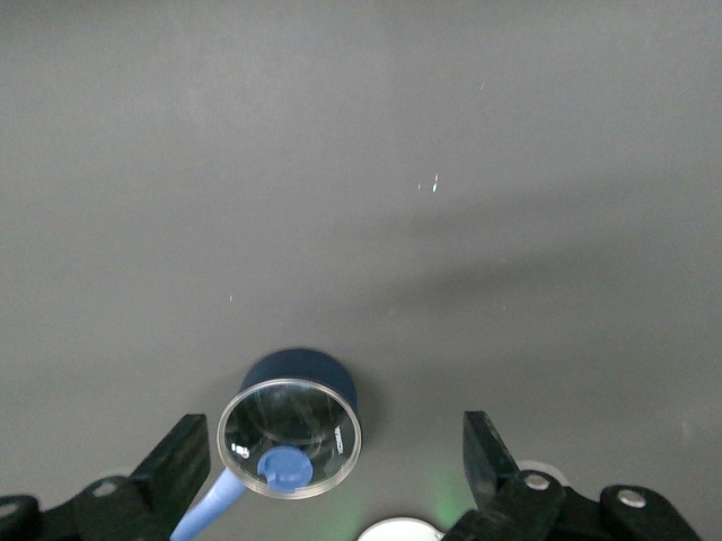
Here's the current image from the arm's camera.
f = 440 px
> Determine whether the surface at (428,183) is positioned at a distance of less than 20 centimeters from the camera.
no
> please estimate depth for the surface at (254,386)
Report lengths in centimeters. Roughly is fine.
51 centimeters
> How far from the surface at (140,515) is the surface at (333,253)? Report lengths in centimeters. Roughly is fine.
45 centimeters
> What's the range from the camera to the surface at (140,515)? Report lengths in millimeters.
89 millimeters
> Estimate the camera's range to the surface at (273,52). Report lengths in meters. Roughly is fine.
0.46 meters
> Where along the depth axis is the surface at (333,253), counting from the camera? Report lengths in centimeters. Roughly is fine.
54 centimeters
